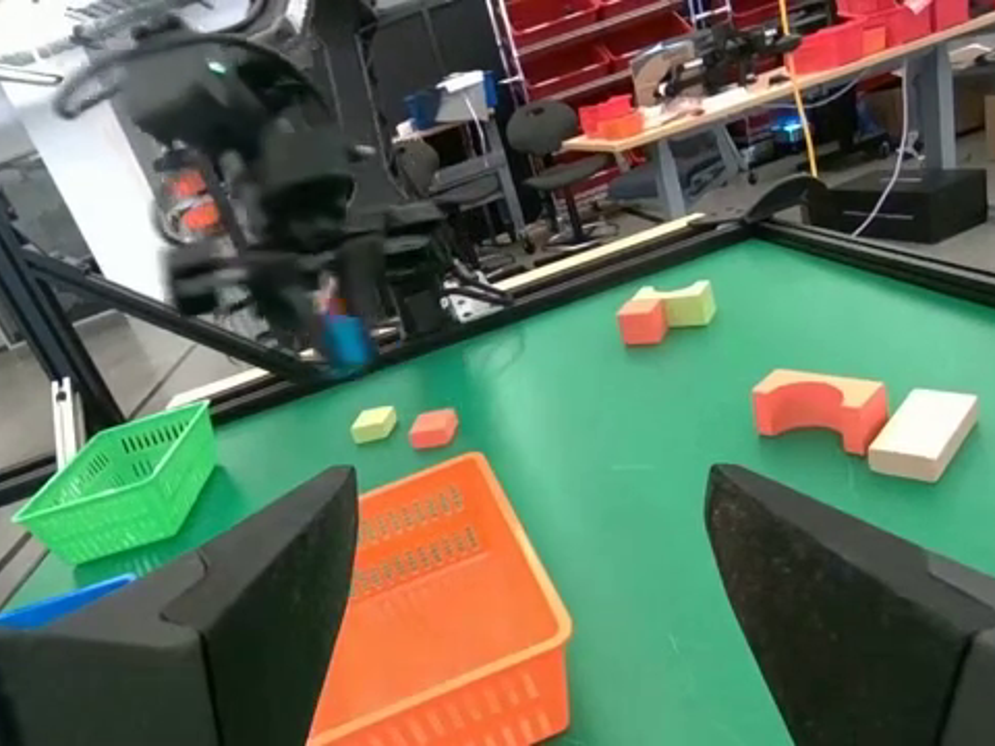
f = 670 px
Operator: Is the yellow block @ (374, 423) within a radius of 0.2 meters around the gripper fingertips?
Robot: no
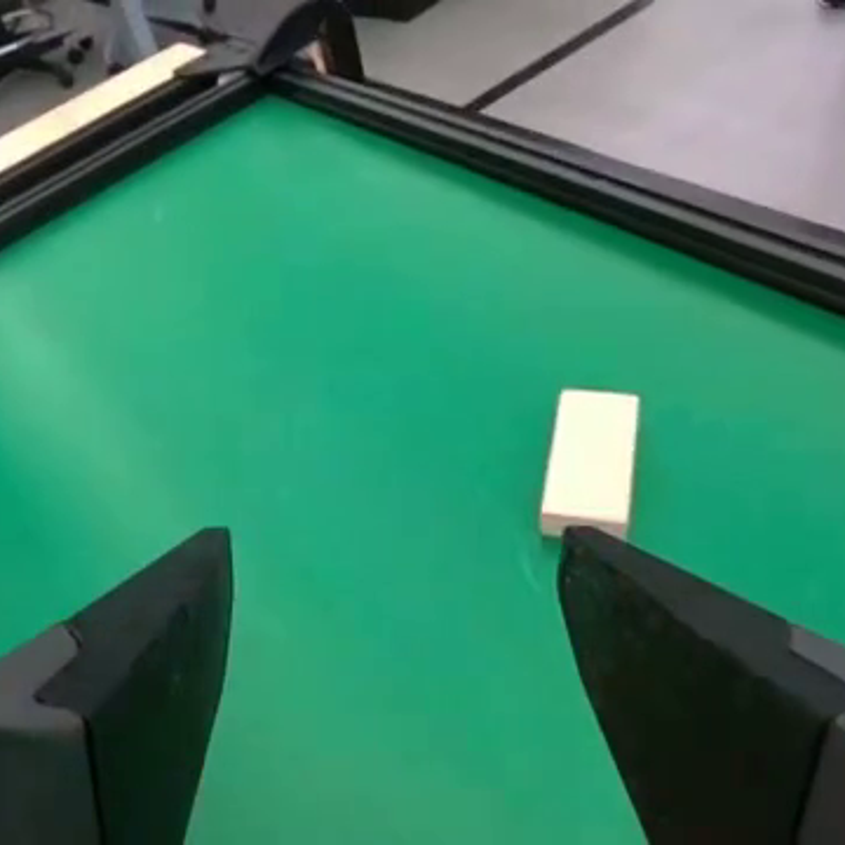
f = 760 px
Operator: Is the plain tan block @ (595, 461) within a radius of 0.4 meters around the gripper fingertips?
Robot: yes
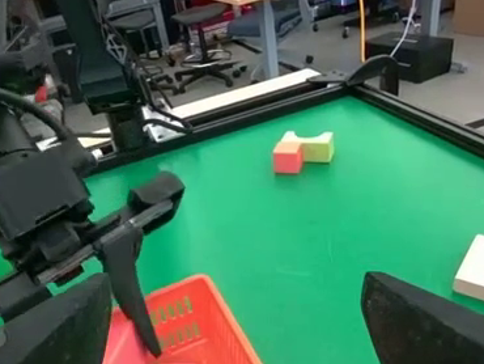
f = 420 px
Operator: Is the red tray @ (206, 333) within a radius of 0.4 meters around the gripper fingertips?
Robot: yes
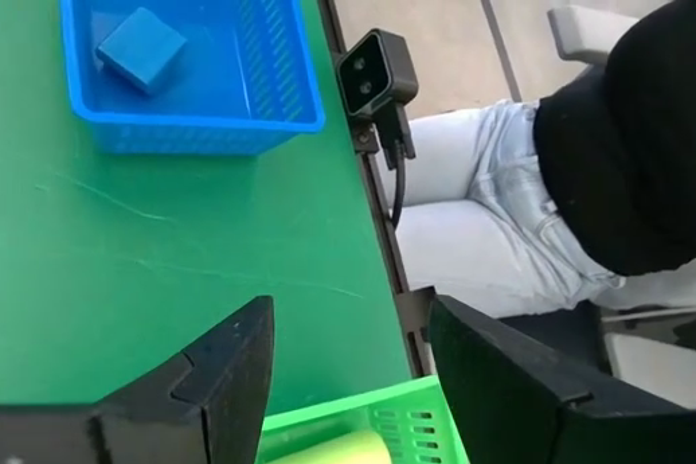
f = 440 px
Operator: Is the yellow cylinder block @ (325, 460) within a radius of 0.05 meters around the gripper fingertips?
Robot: no
